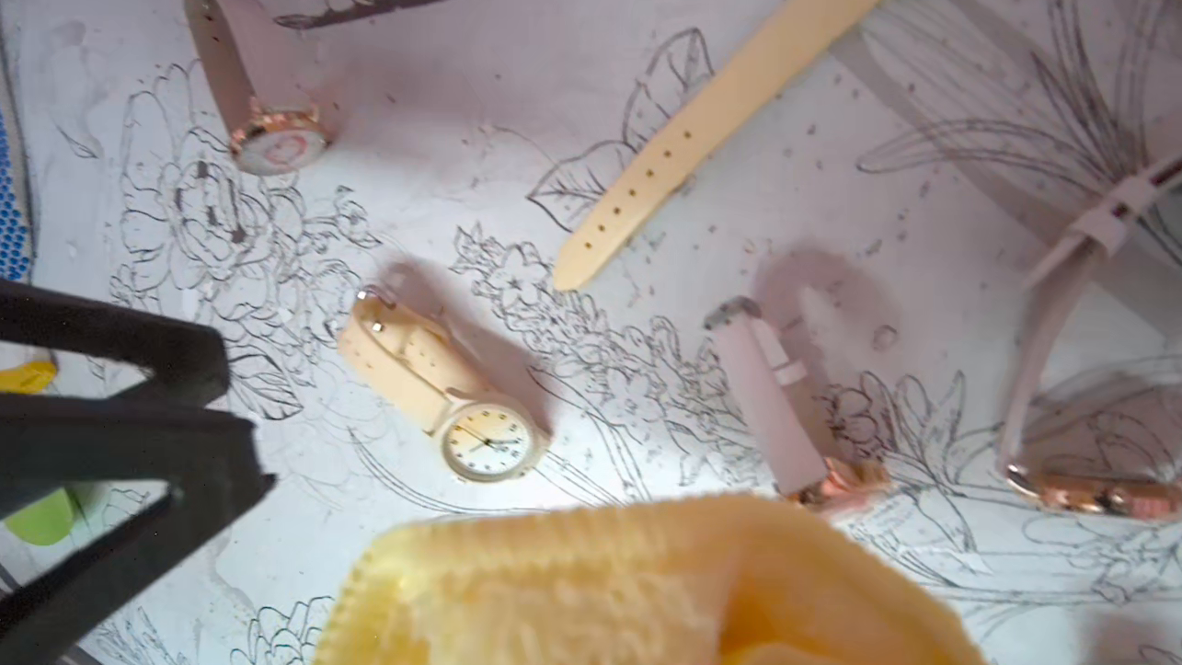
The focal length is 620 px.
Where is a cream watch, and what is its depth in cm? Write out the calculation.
Location: (489, 429)
Edge pixels: (353, 309), (523, 472)
Apparent size = √((523 - 353)² + (472 - 309)²) = 236 px
Physical size ≈ 7.5 cm
Distance = focal length · physical size / apparent size = 620 · 7.5 / 236 = 19.7 cm
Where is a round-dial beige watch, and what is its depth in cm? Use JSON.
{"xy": [269, 111], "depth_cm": 19.6}
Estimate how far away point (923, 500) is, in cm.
17.2
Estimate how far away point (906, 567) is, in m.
0.177
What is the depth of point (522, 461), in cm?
21.0
